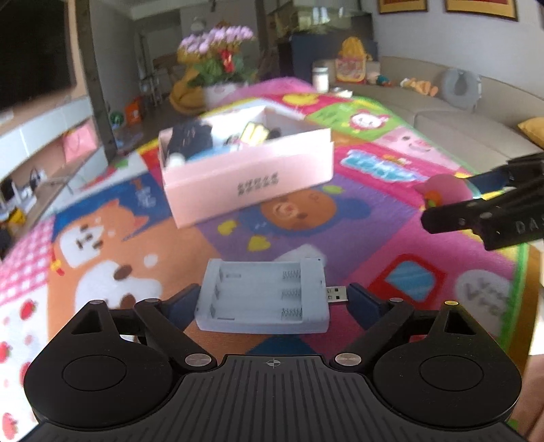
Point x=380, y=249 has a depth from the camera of 8 inches.
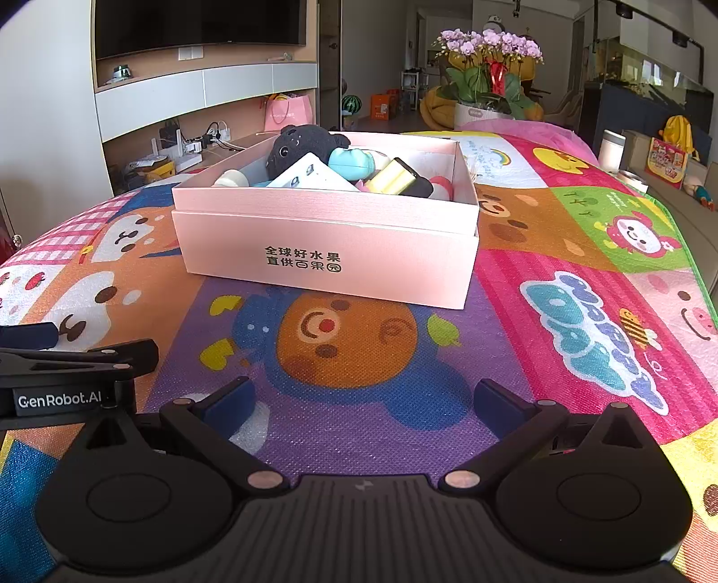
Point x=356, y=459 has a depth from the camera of 5 inches.
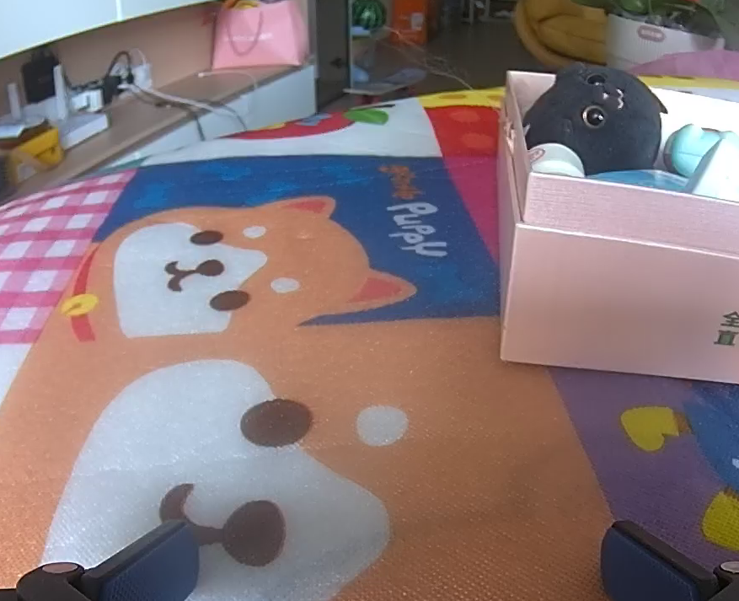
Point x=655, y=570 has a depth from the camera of 4 inches.
